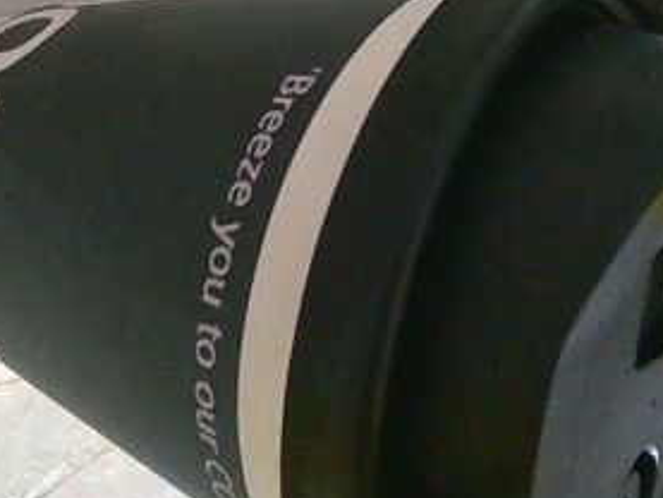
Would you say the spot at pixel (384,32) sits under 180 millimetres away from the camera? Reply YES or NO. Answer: YES
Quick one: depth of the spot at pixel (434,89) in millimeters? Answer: 89
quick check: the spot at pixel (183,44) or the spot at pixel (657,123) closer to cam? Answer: spot at pixel (657,123)
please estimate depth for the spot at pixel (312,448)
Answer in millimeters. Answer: 89
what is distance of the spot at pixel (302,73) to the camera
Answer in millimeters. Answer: 101
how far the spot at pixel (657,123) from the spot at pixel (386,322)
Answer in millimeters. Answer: 31
